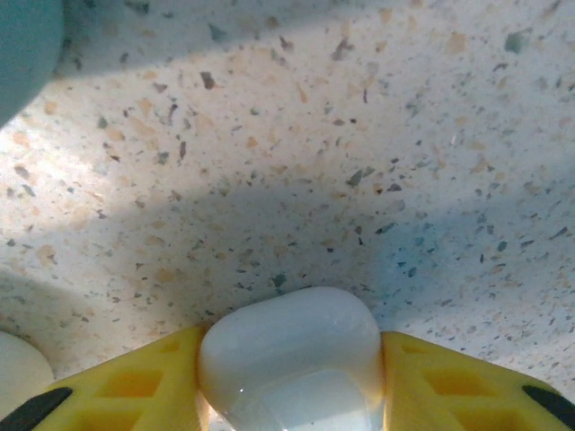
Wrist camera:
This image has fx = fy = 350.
Work out how far the white charging case at pixel <292, 350> is from the camera's viewpoint. (Unit: cm)
Answer:
About 7.7 cm.
Work out how far the spot at pixel <440, 207> is from the camera's viewpoint. (Unit: cm)
Answer:
About 8.1 cm.
Work out how far the spot at pixel <418, 375> is from the camera's viewpoint. (Unit: cm)
Answer:
About 6.8 cm.
